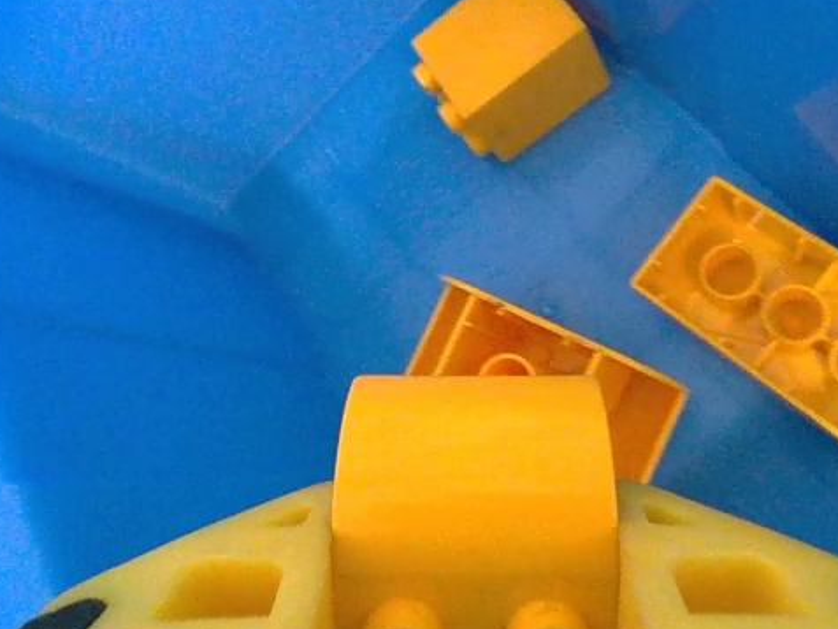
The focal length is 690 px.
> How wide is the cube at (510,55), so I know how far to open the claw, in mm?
around 43 millimeters
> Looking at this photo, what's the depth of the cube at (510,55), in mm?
around 174 millimeters
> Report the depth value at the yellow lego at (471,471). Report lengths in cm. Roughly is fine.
around 8 centimeters
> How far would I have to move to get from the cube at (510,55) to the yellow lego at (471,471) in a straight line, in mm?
around 124 millimeters
